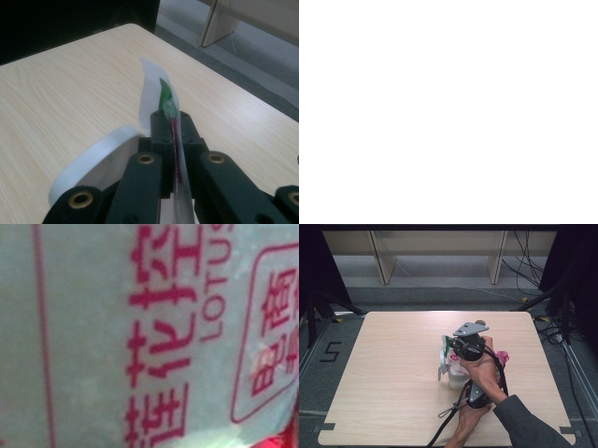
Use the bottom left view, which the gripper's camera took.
i need the depth for point x=283, y=286
Give it in millimeters. Roughly is fine. Format: JSON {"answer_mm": 60}
Compute the norm of the vector from the white plastic bag @ x=62, y=295 to point x=125, y=321. Give it in millimeters. Roughly is fine. Format: JSON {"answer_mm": 8}
Please report the distance between the lens and the white plastic bag @ x=62, y=295. Give it in millimeters. Roughly is fine. Format: JSON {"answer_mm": 50}
From where this photo was taken, how far away is point x=125, y=321, in millimeters? Roughly is fine. Format: JSON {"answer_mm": 53}
please estimate depth for point x=192, y=288
Give it in millimeters. Roughly is fine. Format: JSON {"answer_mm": 54}
